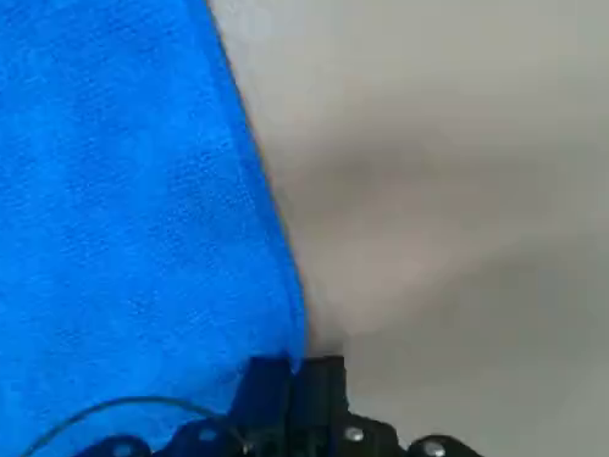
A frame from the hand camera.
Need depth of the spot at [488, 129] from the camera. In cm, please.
14.6 centimeters.

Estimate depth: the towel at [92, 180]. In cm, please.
15.4 centimeters.

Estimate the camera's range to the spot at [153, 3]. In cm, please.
13.9 centimeters.

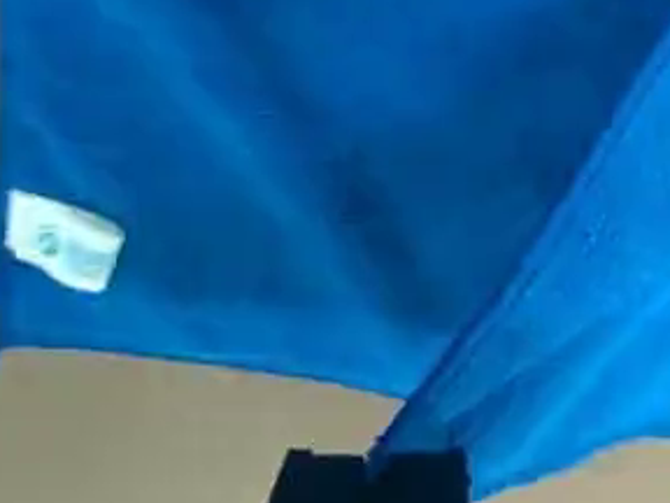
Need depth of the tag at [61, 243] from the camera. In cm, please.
27.4 centimeters.

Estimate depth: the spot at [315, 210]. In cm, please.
27.2 centimeters.

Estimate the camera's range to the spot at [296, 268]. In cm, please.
28.2 centimeters.

